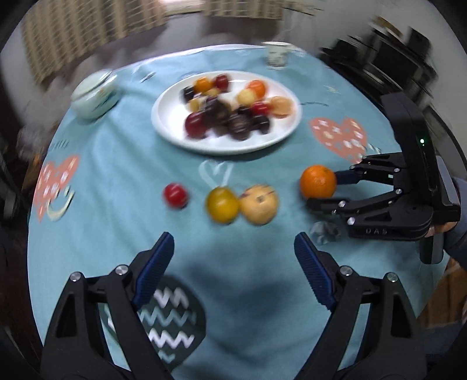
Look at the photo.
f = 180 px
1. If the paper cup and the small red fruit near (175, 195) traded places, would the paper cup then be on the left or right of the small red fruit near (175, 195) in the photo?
left
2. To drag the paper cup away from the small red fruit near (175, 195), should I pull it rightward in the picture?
yes
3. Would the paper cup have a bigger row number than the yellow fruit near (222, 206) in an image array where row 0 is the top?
no
